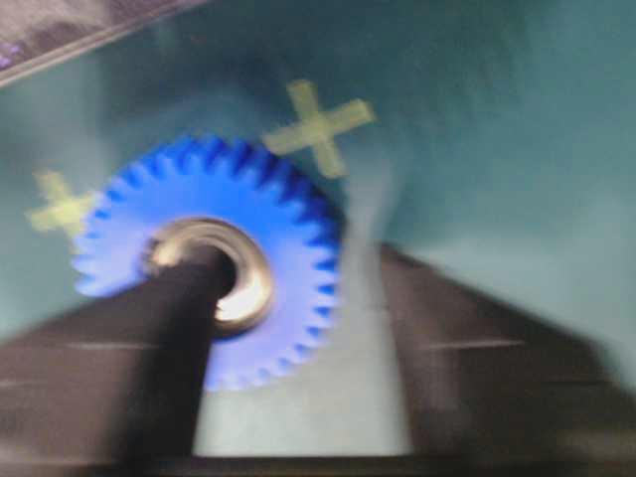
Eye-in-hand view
**Question:** What depth does the camera see the small gear at (289, 229) at? Use m. No need to be exact. Digits only.
**Answer:** 0.15

**Question:** Has point (345, 146) got more than 0.083 m of space between it and the camera? Yes or no?
**Answer:** Yes

**Question:** Please tell me the depth of point (318, 86) as seen from the camera. Use m. No need to be exact. Digits only.
**Answer:** 0.16

**Question:** Compute the depth of point (530, 156) in camera coordinates. Use m. No need to be exact. Digits only.
**Answer:** 0.16

**Question:** distance from camera to point (534, 241)? Use m. No need to be exact. Digits only.
**Answer:** 0.17

